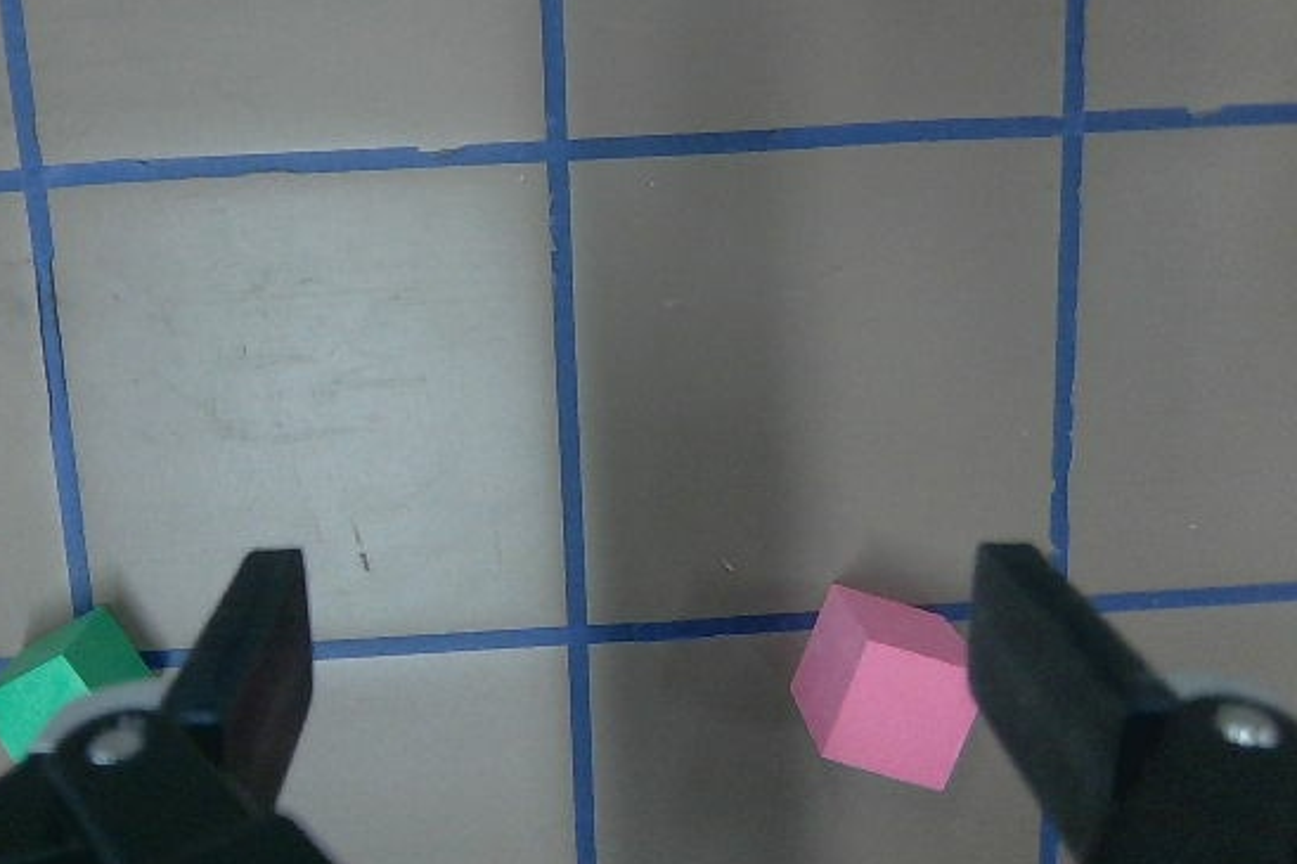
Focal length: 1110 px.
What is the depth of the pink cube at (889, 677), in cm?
51.5
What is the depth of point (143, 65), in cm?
49.5
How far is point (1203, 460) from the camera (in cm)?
54.0
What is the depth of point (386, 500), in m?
0.53
